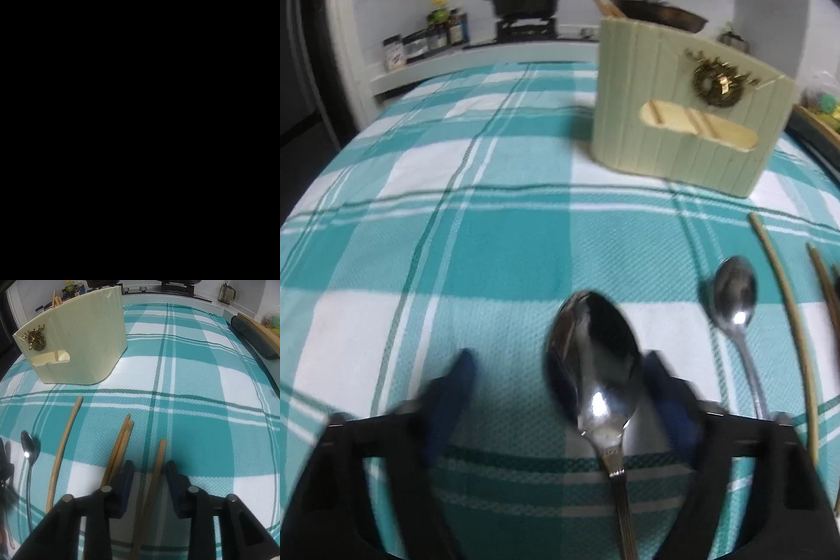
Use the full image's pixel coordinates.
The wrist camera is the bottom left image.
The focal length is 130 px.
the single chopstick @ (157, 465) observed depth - 121mm
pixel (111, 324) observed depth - 144mm
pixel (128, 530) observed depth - 92mm
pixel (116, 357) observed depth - 192mm
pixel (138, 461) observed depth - 125mm
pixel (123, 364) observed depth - 196mm
